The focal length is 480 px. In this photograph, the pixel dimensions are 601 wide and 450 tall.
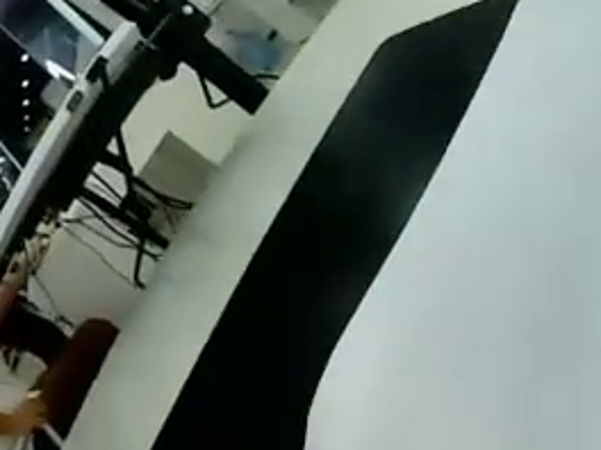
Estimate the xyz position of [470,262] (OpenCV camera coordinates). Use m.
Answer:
(0.048, 0.010, 0.131)

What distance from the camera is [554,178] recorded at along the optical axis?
123 mm

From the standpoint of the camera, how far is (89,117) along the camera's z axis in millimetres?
309

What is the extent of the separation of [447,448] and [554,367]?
31mm

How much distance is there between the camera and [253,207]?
0.29 m

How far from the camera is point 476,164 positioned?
0.15m

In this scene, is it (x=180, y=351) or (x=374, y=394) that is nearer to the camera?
(x=374, y=394)

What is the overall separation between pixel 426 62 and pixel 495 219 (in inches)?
5.07

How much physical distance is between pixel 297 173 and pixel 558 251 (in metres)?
0.18

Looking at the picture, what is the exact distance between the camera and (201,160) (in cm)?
172.0

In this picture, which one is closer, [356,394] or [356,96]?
[356,394]

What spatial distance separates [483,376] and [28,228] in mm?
323

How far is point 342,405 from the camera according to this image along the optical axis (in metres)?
0.13

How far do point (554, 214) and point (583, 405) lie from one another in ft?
0.18

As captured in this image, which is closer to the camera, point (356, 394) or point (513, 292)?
point (513, 292)

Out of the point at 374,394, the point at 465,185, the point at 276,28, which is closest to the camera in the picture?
the point at 374,394

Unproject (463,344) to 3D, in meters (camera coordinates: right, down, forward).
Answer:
(0.042, 0.030, 0.115)

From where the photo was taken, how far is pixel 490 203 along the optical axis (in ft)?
0.45

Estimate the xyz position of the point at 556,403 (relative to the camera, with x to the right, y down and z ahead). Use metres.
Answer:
(0.053, 0.036, 0.085)

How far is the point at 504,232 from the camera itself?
0.417ft

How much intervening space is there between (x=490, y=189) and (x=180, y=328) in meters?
0.19

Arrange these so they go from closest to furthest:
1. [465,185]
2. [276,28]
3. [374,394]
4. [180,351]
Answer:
[374,394] < [465,185] < [180,351] < [276,28]

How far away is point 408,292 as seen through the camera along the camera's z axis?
5.63 inches
